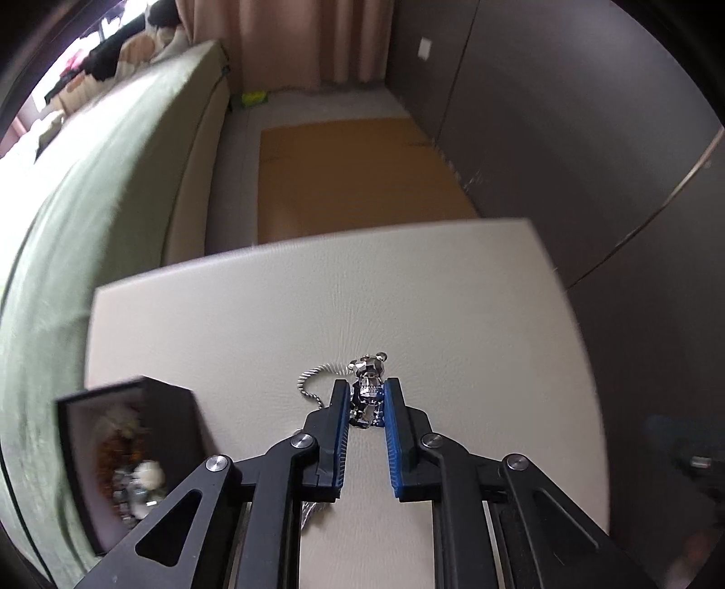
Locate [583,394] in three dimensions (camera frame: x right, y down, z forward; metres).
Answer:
(0.183, 0.067, 0.173)

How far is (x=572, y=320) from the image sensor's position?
0.642ft

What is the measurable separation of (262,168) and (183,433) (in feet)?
3.105

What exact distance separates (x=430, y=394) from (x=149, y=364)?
0.207 metres

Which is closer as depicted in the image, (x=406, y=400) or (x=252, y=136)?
(x=406, y=400)

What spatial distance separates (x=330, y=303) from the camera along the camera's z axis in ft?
0.630

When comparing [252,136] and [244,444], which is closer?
[244,444]

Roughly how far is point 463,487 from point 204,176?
0.835 m

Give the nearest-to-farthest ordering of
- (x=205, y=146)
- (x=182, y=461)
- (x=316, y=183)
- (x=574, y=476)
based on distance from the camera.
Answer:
1. (x=182, y=461)
2. (x=574, y=476)
3. (x=205, y=146)
4. (x=316, y=183)

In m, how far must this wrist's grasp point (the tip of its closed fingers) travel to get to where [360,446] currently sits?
0.055

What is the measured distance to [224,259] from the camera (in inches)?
7.85

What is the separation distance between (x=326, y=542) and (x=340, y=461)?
0.119 m

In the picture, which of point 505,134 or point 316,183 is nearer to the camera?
point 505,134

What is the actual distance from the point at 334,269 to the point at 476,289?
10.9 cm

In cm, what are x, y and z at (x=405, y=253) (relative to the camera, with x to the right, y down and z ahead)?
(3.2, -4.7, 21.0)

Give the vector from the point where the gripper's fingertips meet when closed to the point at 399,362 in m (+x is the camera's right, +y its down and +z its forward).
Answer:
(0.023, -0.004, 0.049)

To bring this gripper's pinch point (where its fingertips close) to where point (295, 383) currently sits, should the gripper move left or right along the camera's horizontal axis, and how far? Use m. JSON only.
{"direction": "left", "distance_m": 0.044}

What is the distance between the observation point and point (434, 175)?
85.8 centimetres

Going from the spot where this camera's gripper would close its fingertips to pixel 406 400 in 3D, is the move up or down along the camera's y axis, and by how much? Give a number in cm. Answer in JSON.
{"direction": "down", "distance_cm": 2.0}

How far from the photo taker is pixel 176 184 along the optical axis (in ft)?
1.410

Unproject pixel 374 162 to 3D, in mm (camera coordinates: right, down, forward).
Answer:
(34, -523, 861)

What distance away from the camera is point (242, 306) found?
0.187 metres

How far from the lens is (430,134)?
927 millimetres

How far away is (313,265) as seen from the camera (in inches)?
7.95

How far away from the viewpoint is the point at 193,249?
51.0cm

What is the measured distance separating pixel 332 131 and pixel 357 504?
115.8cm

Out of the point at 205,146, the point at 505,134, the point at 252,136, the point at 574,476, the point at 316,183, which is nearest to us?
the point at 574,476
